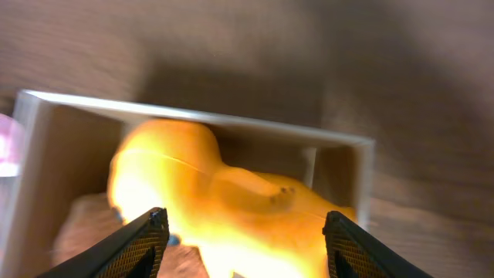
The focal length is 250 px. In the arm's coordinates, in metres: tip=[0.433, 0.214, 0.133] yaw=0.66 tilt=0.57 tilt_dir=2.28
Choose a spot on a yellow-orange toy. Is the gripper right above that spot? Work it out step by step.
Yellow-orange toy: pixel (248, 215)
Where the gripper would land: (246, 215)
Error right in the image ~ 0.001 m
Error up in the image ~ -0.001 m
Image right, in the arm's axes = (cos(yaw), sin(yaw)) = (cos(0.66), sin(0.66)) = (0.790, 0.613)
Image up, in the arm's axes = (-sin(yaw), cos(yaw)) = (-0.613, 0.790)
Move = error right * image right + error up * image up = 0.001 * (0.790, 0.613) + (-0.001) * (-0.613, 0.790) = (0.001, 0.000) m
Goal = tip + move = (0.433, 0.214) + (0.001, 0.000) = (0.434, 0.214) m
Length of the move = sqrt(0.001**2 + 0.000**2) = 0.001 m
Lined up (within 0.02 m)? 0.001 < 0.02, so yes
